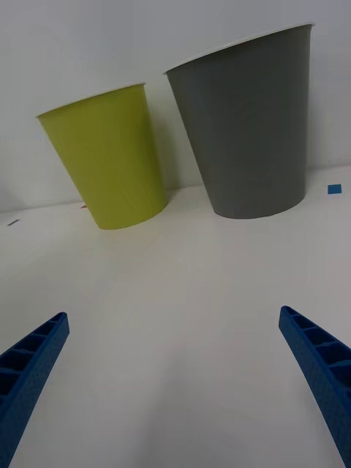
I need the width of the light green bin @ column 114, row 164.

0.169 m

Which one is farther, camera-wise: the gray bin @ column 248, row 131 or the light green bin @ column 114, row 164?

the light green bin

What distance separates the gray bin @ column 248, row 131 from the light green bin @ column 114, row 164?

0.230 m

